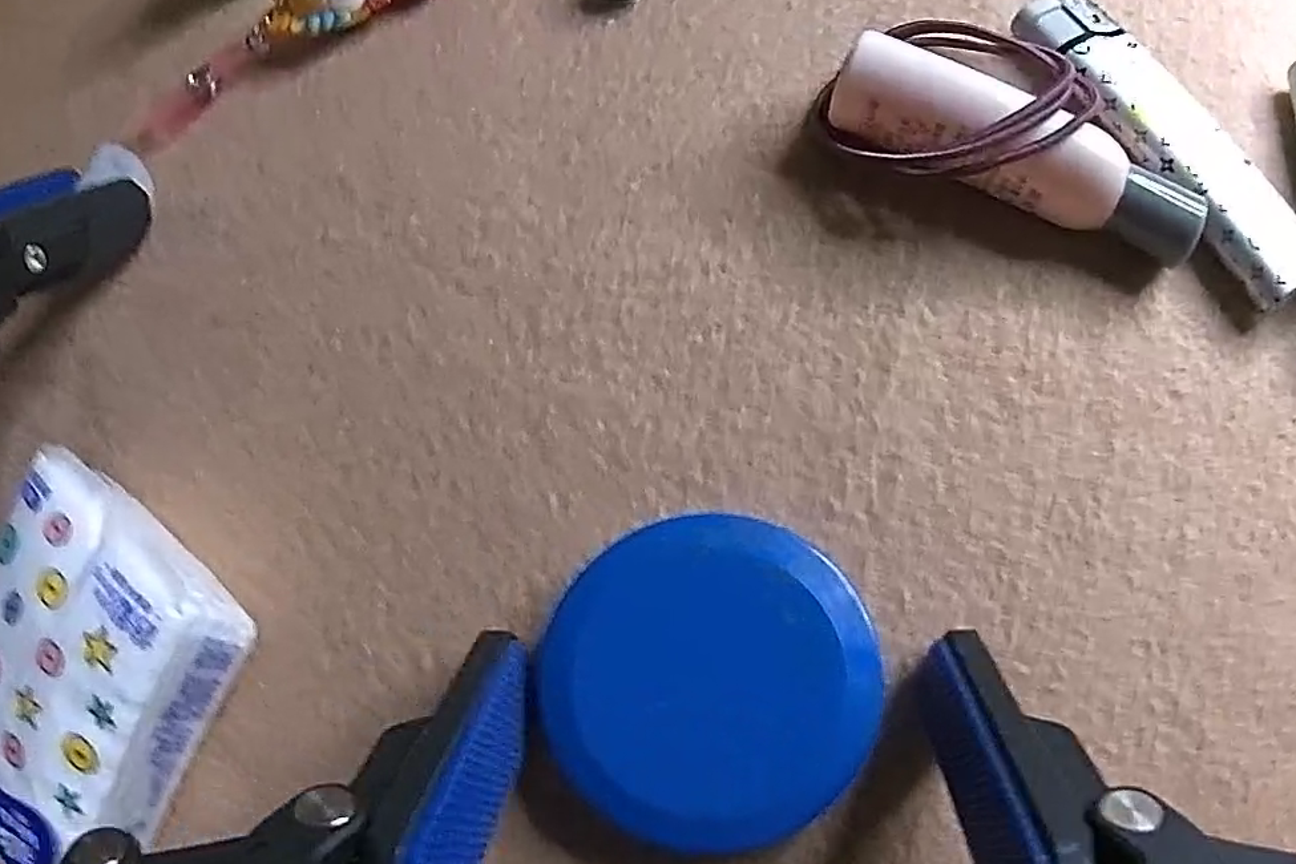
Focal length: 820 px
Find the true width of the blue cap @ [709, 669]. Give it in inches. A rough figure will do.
2 in
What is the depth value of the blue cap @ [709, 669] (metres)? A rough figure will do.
0.11 m
